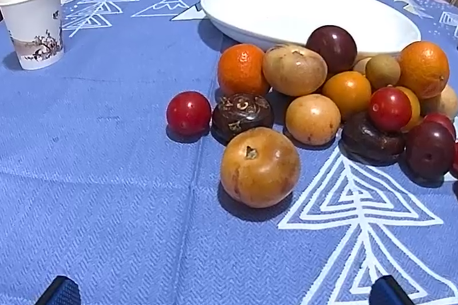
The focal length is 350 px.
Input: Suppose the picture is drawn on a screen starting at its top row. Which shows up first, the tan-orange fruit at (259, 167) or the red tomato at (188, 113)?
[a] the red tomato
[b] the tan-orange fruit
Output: a
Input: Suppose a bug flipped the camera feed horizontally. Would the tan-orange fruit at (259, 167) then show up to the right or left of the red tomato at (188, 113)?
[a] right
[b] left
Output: b
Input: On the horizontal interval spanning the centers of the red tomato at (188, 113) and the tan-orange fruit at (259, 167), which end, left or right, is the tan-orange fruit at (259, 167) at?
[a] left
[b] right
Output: b
